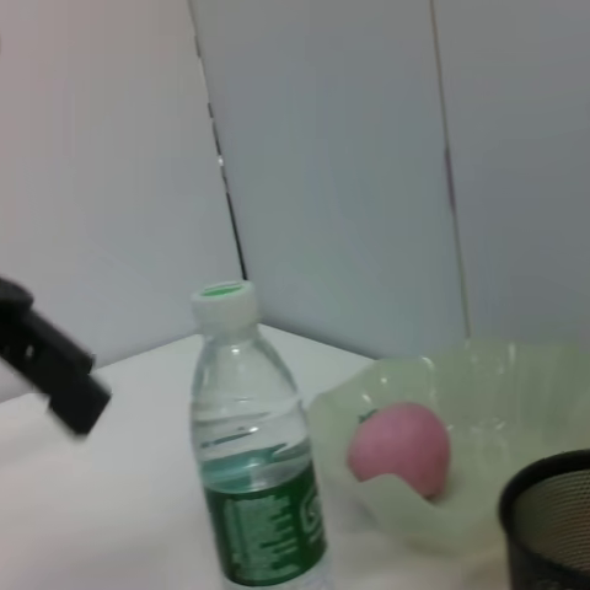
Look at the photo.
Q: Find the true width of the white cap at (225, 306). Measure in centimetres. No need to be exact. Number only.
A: 3
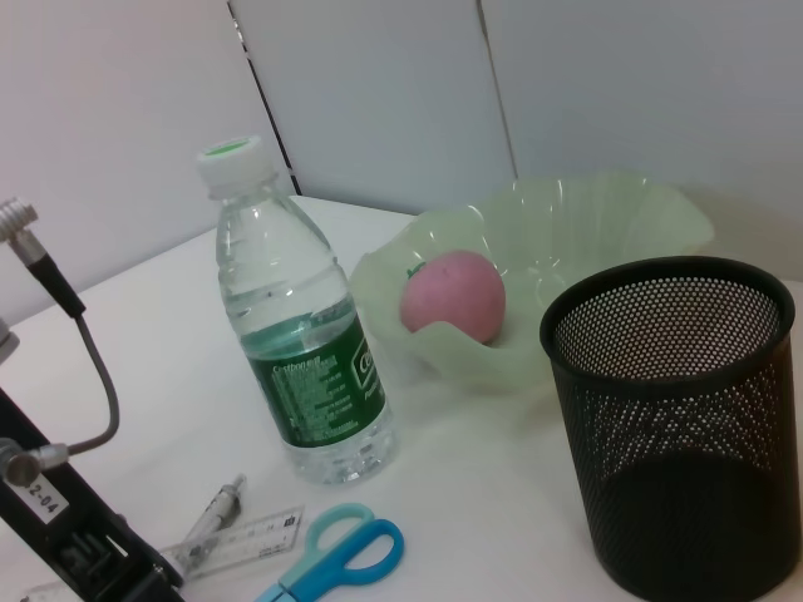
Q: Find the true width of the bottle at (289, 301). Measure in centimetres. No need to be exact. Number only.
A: 6
